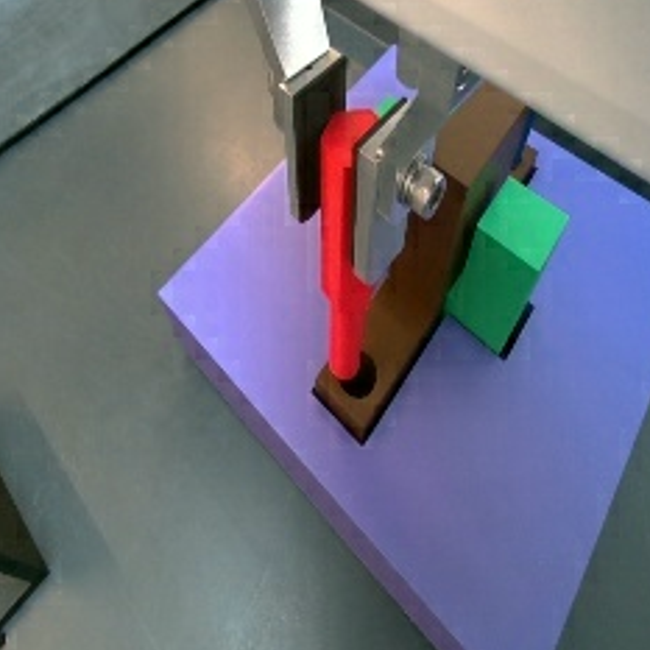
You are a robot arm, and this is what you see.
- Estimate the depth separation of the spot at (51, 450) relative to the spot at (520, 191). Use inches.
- Approx. 2.7 in
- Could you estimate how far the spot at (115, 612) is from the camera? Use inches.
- Approx. 9.2 in
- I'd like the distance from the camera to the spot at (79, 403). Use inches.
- Approx. 11.1 in
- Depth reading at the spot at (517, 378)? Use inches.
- Approx. 8.8 in
